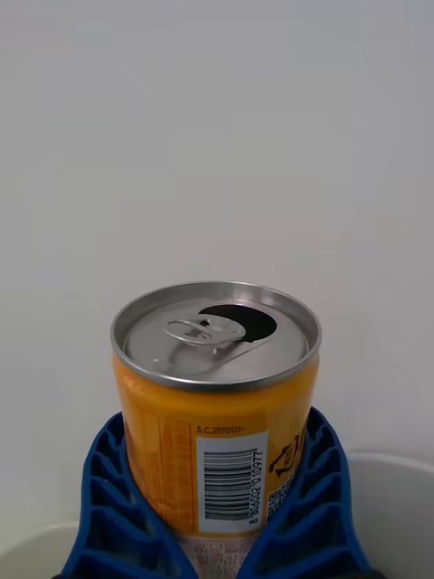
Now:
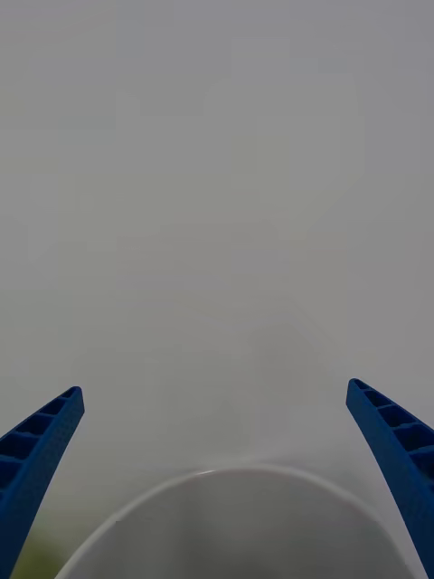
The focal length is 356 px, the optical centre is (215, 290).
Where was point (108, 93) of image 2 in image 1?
[136, 110]
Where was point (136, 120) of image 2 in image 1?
[168, 132]
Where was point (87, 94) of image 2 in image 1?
[115, 115]
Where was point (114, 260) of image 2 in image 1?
[166, 274]
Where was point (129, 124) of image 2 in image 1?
[161, 137]
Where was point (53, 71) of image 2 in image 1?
[80, 99]
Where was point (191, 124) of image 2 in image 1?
[222, 125]
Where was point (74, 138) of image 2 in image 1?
[110, 161]
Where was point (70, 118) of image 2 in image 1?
[103, 142]
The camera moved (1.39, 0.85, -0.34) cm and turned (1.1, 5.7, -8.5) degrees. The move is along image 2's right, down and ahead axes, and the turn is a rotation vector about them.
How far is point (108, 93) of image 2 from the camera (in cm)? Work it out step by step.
In image 1: (136, 110)
Lens distortion: small
Corrected for the turn = (136, 110) rotated by (-1.1, -5.7, 8.5) degrees = (127, 102)
Shift in x = 127 - 108 = 19 px
Pixels from centre = 127 - 215 = -88 px
Depth = (focal length * move right - pixels from centre * move ahead) / shift = (356 * 1.39 - (-88) * (-0.34)) / 19 = (494.84 - 29.92) / 19 = 464.92 / 19 = 24.5 cm
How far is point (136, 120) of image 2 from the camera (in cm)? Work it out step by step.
In image 1: (168, 132)
Lens distortion: small
Corrected for the turn = (168, 132) rotated by (-1.1, -5.7, 8.5) degrees = (156, 130)
Shift in x = 156 - 136 = 20 px
Pixels from centre = 156 - 215 = -59 px
Depth = (focal length * move right - pixels from centre * move ahead) / shift = (356 * 1.39 - (-59) * (-0.34)) / 20 = (494.84 - 20.06) / 20 = 474.78 / 20 = 23.7 cm
